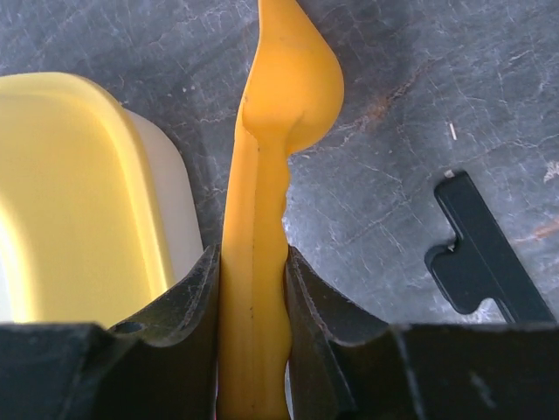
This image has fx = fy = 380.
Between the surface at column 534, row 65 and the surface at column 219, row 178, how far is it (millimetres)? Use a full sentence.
The Euclidean distance from the surface at column 219, row 178 to the surface at column 534, row 65 measures 195 millimetres.
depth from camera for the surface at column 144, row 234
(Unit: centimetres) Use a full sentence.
The estimated depth of the surface at column 144, row 234 from the camera is 19.4 centimetres.
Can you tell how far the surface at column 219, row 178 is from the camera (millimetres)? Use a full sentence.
The surface at column 219, row 178 has a depth from the camera of 271 millimetres.
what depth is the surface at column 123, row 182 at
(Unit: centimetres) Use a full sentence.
The estimated depth of the surface at column 123, row 182 from the camera is 18.9 centimetres.
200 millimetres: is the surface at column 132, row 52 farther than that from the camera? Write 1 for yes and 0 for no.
1
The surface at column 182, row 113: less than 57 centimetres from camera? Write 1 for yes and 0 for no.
1
